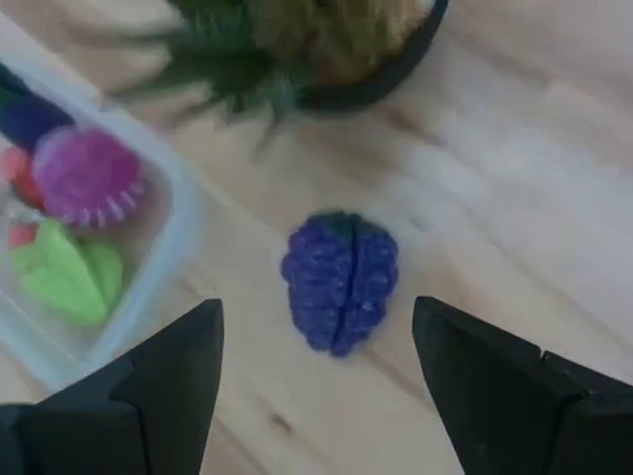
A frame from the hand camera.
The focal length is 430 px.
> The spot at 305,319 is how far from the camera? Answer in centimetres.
18.1 cm
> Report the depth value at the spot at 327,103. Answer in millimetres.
170 mm
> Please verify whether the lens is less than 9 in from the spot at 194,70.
yes
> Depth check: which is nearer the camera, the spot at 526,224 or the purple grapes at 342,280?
the purple grapes at 342,280
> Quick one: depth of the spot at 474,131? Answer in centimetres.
20.6 cm
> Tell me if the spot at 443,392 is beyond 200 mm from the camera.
no
